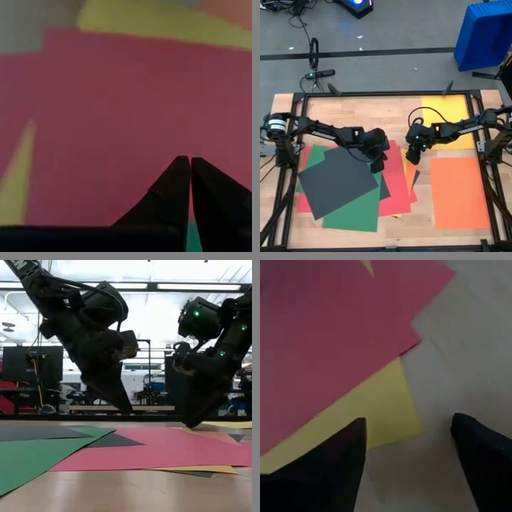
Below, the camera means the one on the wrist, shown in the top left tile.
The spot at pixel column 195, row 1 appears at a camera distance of 16.2 centimetres.
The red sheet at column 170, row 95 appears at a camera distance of 14.8 centimetres.
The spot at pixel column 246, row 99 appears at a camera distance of 15.3 centimetres.
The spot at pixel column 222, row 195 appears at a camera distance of 7.0 centimetres.
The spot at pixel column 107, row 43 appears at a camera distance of 15.0 centimetres.
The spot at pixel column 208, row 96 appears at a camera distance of 15.0 centimetres.
